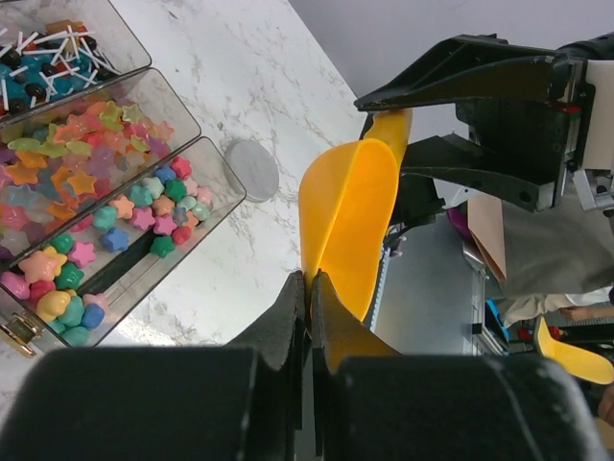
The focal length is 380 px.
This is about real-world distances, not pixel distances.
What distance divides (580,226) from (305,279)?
1165 mm

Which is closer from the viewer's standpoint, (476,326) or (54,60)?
(54,60)

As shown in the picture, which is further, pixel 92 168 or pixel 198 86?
pixel 198 86

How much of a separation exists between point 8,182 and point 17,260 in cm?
7.3

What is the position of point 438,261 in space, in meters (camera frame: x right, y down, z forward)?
(0.301, 0.071, 0.896)

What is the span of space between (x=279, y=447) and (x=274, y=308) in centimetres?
4.5

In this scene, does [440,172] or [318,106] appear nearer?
[440,172]

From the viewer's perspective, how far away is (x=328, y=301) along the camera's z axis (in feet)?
0.353

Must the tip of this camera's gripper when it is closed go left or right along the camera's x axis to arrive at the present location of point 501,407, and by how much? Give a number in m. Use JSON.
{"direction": "right", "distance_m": 0.017}

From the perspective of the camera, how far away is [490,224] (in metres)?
1.042

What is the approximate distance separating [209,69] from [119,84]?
0.173 m

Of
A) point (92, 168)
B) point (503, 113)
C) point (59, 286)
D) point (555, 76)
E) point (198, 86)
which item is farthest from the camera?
point (198, 86)

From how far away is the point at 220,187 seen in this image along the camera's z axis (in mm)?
457

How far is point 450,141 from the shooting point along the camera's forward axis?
28.1cm

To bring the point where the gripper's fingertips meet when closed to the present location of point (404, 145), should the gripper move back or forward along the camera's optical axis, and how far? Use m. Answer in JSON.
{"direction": "forward", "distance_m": 0.091}

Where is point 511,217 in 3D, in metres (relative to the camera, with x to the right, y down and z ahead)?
(0.594, -0.043, 1.114)

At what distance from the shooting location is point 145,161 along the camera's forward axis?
15.12 inches

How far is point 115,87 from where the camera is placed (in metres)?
0.354

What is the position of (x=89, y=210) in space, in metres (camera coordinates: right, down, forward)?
(-0.194, -0.018, 0.325)

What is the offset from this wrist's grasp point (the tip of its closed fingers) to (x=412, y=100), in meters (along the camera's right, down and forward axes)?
(0.065, -0.102, 0.090)

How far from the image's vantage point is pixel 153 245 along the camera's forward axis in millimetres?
373

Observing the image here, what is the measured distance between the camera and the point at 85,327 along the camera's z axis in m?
0.296

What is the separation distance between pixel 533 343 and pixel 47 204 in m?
3.349

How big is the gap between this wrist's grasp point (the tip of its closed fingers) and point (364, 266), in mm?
50

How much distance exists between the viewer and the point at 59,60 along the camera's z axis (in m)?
0.343

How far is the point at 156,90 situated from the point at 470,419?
42.5cm

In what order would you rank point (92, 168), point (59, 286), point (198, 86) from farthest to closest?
point (198, 86) → point (92, 168) → point (59, 286)
